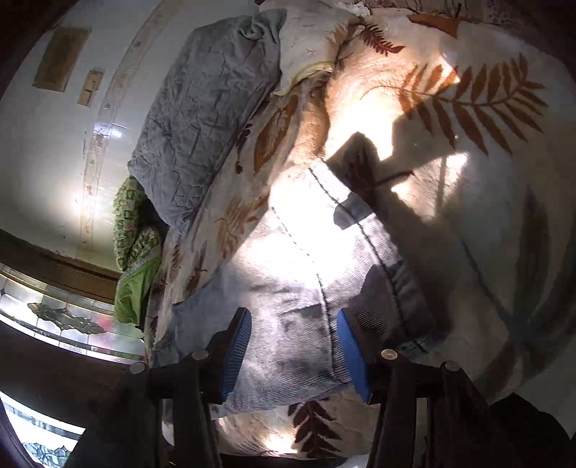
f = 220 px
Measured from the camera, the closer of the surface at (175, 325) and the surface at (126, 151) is the surface at (175, 325).
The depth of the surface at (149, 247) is 0.691 m.
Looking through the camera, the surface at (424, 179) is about 0.134 m away.
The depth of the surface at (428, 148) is 0.133 m.
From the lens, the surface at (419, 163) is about 0.138 m away.
